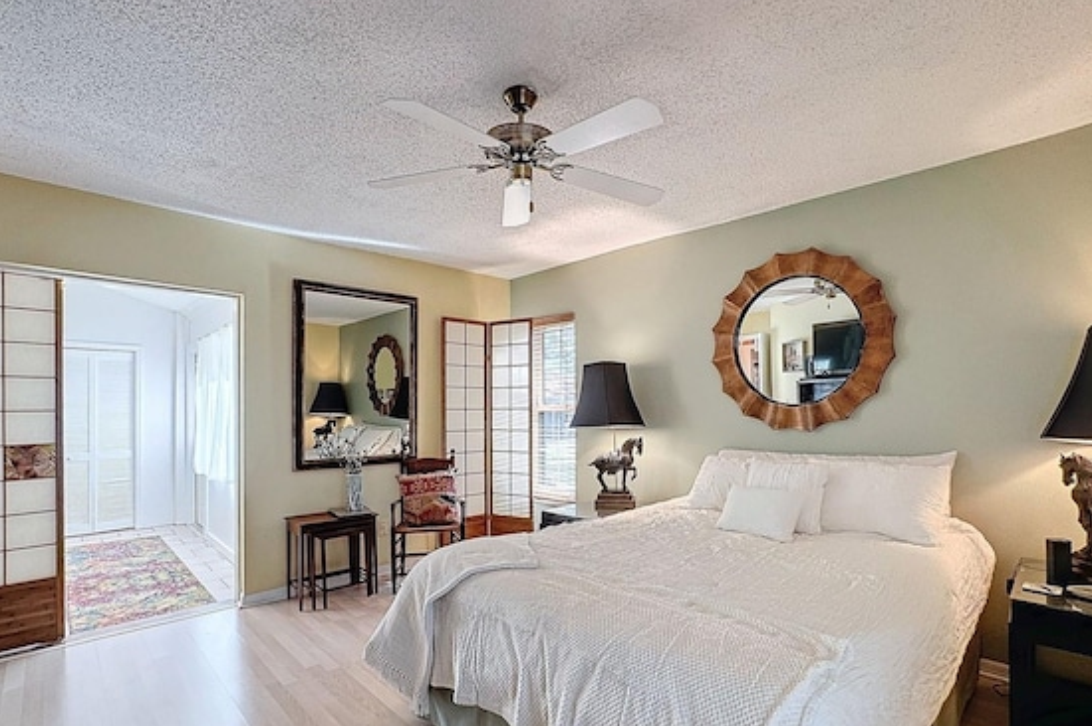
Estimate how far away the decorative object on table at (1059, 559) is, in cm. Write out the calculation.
Opposite edges: (1059, 538), (1059, 586)
True span ≈ 19.2 cm
Span in pixels = 586 − 538 = 48 px
Focal length ≈ 570 px
Depth = focal length × true span / span in pixels = 570 × 19.2 / 48 = 228.0 cm
